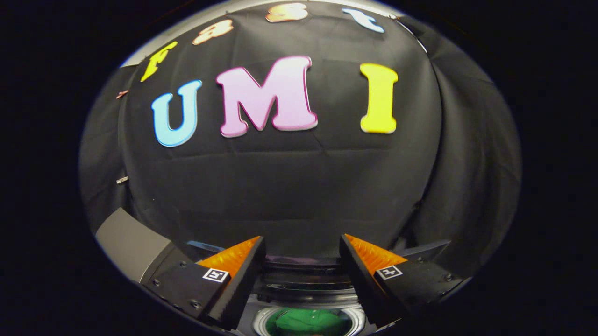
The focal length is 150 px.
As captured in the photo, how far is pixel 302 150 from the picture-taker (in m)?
0.538

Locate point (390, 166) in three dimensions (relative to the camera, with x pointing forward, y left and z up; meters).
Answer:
(0.563, -0.366, 0.039)

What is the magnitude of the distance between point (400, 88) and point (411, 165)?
1.278 ft

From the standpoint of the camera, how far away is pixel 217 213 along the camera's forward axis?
0.640 m

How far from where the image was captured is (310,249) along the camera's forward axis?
2.425 ft

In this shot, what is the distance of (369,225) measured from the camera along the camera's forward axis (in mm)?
680

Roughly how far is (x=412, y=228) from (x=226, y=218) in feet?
3.348

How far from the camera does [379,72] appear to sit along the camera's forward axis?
39.7 cm

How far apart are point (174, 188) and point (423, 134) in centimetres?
123.2

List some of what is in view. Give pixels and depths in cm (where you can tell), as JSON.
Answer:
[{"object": "black cloth wall", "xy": [289, 186], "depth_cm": 59.4}, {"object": "raised lid", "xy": [303, 263]}, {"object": "small grey-and-white toy washing machine", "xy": [306, 291]}, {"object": "bunched green cloth garment", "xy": [309, 323]}]

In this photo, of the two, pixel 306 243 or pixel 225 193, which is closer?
pixel 225 193

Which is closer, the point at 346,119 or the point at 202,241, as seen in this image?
the point at 346,119

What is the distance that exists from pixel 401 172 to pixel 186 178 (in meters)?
0.973

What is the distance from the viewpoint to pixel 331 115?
0.481m

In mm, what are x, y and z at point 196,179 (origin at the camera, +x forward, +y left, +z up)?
(571, 476, -27)

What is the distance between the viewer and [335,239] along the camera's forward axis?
70.8cm

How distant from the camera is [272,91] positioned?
44.1 cm

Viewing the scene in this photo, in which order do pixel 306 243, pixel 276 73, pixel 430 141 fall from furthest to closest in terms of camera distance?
pixel 306 243 → pixel 430 141 → pixel 276 73
